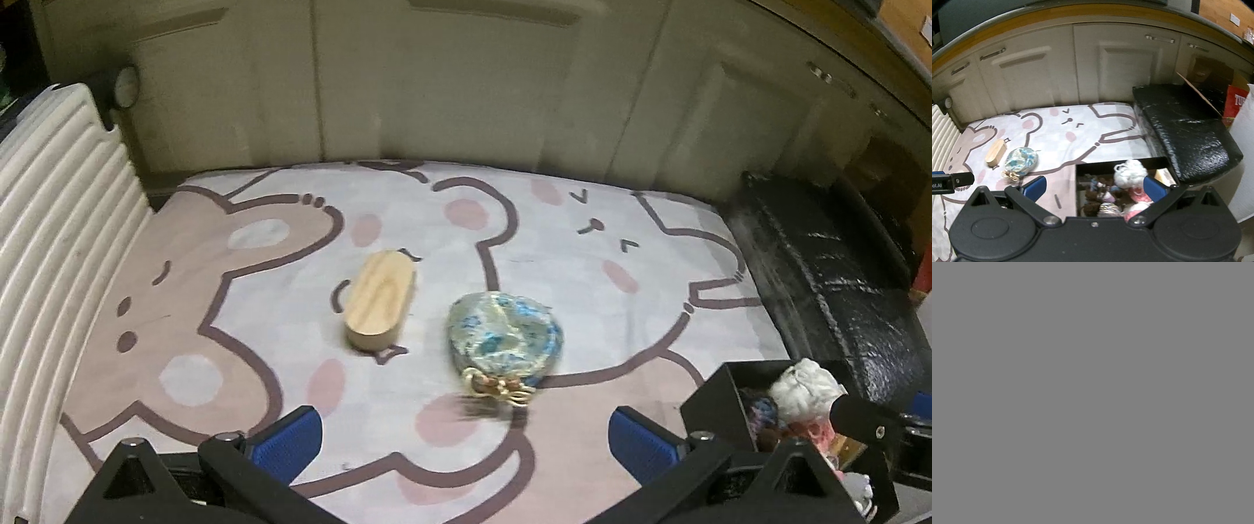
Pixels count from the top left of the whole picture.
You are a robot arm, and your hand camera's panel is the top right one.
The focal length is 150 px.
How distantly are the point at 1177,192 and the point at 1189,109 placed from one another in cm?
39.2

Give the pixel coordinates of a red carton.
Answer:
(1236,105)

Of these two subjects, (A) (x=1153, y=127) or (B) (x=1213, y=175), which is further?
(A) (x=1153, y=127)

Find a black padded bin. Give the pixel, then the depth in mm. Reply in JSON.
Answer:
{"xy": [1186, 129], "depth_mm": 328}

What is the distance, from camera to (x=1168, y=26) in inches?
12.48

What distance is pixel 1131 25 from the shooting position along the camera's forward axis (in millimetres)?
333

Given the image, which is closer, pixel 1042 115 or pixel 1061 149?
pixel 1061 149

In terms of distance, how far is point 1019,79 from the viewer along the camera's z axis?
428mm

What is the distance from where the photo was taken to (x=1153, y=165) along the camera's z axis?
314 mm

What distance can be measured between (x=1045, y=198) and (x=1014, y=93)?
38.6 cm

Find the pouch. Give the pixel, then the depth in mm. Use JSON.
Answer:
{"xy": [1021, 160], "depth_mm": 341}

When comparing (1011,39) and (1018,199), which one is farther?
(1011,39)

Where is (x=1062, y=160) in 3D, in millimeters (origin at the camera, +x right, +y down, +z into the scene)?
(-85, 53, 370)

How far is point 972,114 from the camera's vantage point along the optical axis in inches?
19.21

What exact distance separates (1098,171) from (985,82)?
497mm

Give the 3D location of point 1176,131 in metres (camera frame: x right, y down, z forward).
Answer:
(0.196, -0.019, 0.327)

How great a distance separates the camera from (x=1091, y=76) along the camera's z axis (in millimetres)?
460

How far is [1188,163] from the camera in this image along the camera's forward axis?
27.3 cm

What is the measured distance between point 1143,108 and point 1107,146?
153 mm

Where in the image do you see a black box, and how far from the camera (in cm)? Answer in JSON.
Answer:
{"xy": [1082, 171], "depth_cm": 29.1}

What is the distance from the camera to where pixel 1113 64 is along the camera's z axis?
0.433m
